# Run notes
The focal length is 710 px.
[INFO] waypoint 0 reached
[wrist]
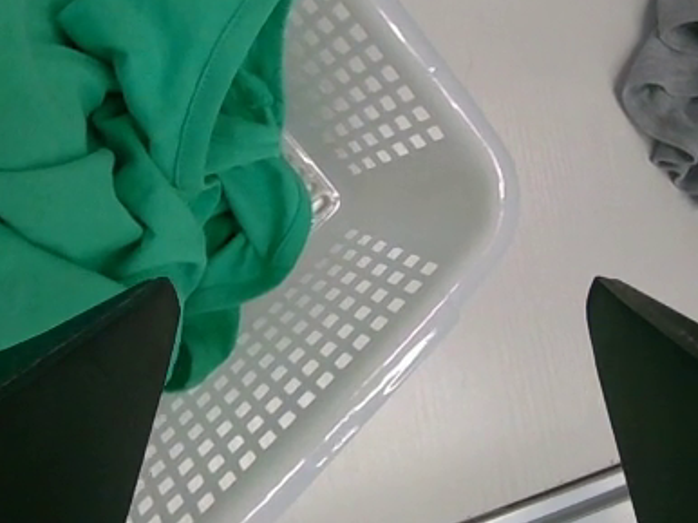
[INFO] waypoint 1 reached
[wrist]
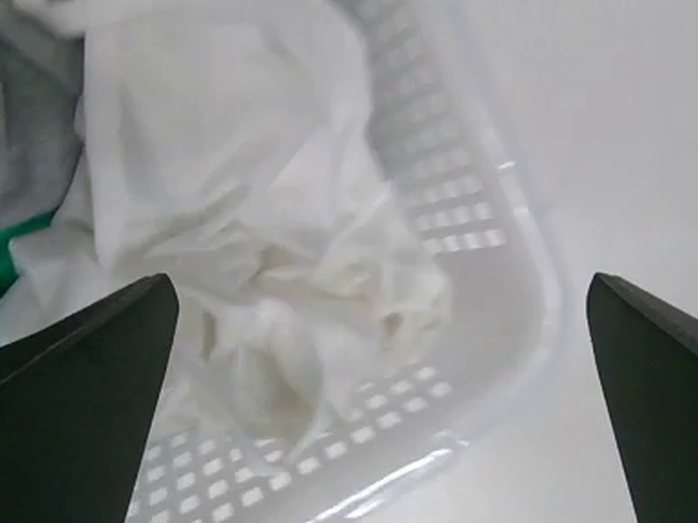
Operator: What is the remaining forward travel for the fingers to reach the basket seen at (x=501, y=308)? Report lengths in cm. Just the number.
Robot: 5.1
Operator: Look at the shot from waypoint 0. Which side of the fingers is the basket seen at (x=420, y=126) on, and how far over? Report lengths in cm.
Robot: 1.5 to the right
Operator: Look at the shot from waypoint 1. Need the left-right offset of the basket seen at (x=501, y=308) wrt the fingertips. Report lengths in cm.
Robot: 4.2 to the right
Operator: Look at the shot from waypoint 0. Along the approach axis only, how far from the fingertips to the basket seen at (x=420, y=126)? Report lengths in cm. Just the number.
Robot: 13.4
